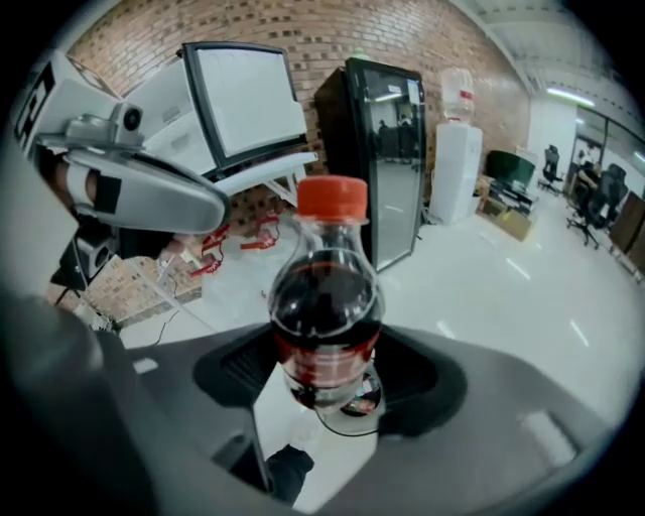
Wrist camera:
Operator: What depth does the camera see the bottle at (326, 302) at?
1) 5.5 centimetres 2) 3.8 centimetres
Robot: 1)
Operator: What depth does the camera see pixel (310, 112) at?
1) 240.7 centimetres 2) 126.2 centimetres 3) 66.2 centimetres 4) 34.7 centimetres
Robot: 3)
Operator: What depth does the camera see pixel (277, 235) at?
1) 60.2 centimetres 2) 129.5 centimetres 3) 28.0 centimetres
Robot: 1)
